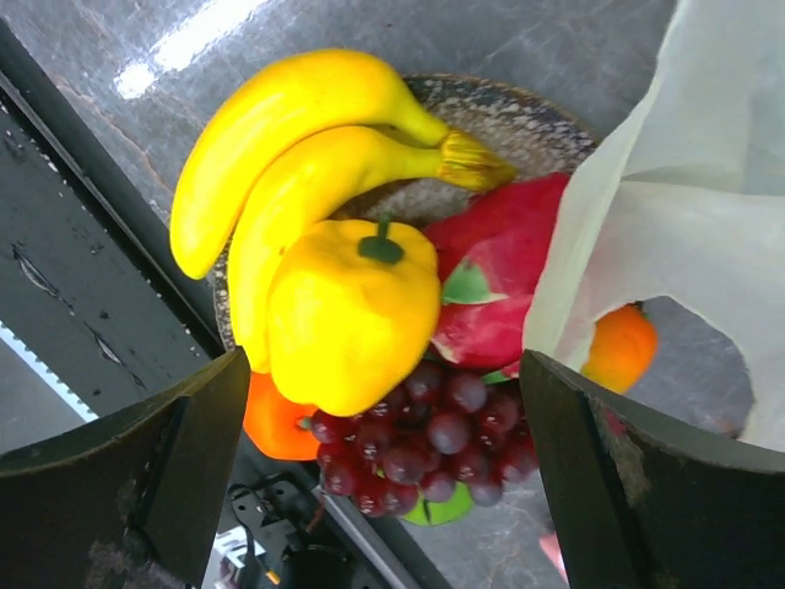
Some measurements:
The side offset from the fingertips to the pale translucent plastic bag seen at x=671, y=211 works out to twelve centimetres right.
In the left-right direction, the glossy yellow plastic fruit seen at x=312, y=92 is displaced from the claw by three centimetres left.
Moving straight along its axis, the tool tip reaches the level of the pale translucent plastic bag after eight centimetres.
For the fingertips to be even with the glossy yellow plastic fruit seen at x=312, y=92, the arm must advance twelve centimetres.
